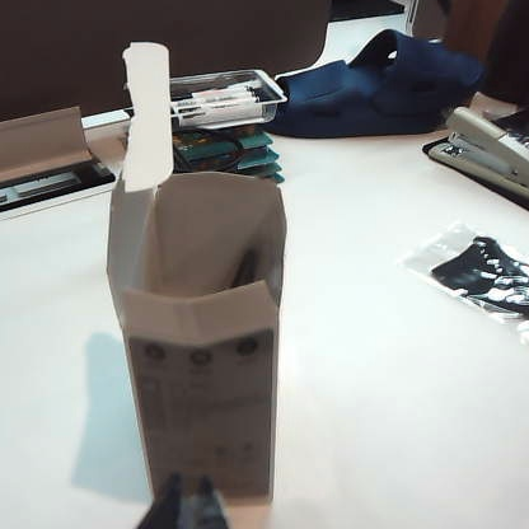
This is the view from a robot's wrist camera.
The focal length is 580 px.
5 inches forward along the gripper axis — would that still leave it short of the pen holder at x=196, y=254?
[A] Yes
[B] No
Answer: [A] Yes
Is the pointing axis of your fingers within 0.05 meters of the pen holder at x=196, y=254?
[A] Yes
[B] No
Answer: [B] No
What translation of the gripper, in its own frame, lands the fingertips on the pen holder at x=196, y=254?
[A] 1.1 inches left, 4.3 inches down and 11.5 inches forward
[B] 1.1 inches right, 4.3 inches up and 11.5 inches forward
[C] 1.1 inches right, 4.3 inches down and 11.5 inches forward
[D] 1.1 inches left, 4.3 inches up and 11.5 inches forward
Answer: [A] 1.1 inches left, 4.3 inches down and 11.5 inches forward
